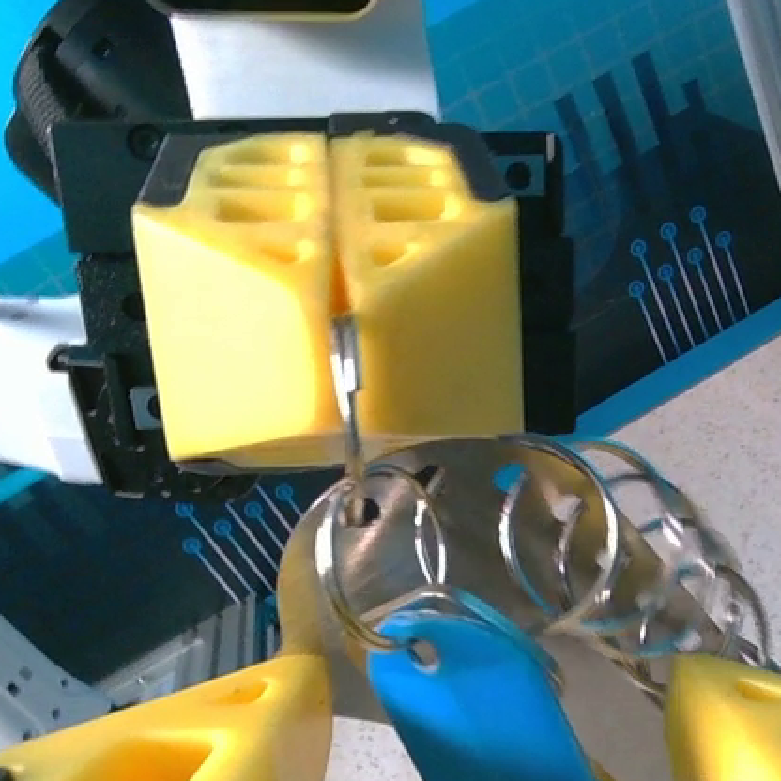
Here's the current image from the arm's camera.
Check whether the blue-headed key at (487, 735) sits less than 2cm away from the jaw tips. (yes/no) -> yes
